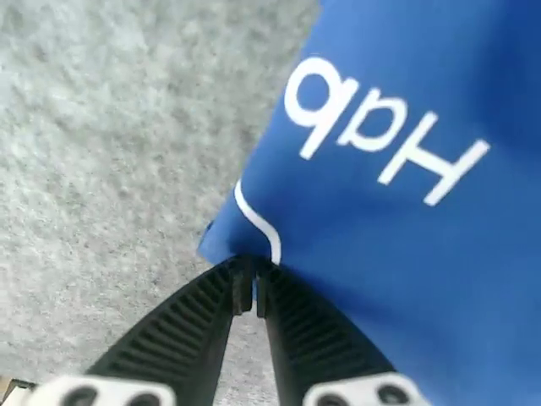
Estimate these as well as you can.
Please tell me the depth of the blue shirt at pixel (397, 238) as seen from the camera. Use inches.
5 in

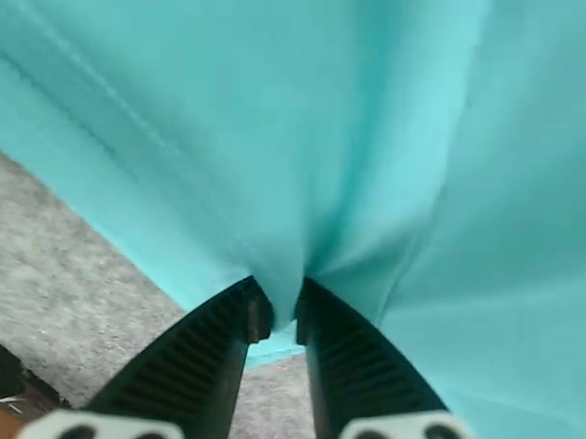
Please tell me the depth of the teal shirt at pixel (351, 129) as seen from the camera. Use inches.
4 in

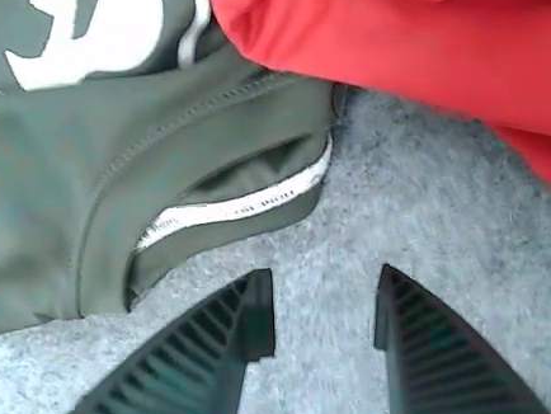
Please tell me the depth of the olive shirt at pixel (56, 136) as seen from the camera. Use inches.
8 in

